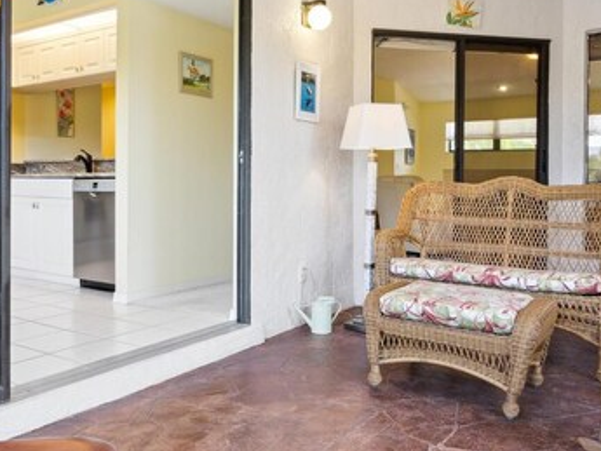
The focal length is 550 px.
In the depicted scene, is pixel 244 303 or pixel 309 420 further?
pixel 244 303

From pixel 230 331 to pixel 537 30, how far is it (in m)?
3.72

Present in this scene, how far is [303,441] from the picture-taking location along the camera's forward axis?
223 cm

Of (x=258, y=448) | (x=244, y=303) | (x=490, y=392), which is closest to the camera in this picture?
(x=258, y=448)

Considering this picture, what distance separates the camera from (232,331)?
336cm

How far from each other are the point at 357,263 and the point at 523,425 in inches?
90.1

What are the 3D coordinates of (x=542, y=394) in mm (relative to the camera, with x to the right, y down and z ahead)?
(1156, 799, 2834)

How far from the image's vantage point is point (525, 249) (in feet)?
12.1

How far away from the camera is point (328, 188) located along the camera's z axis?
4240mm

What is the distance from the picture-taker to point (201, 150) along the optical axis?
4890mm

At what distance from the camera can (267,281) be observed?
3633 millimetres

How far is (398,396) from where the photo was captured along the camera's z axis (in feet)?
8.97

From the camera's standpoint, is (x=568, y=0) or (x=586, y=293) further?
(x=568, y=0)

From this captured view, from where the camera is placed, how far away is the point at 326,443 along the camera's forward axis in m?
2.22

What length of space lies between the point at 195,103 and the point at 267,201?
1.71 m

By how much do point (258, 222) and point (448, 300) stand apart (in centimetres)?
130

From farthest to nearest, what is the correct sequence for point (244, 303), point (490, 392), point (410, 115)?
point (410, 115), point (244, 303), point (490, 392)

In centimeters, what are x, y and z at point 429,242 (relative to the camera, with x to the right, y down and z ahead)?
(88, 11, 392)

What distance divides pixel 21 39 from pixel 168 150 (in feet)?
7.46

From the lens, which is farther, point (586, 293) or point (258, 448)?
point (586, 293)

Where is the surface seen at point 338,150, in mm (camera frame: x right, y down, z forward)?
(295, -599, 4345)

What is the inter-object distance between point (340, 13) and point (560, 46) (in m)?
2.06

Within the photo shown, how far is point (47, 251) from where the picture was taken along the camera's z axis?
16.2ft
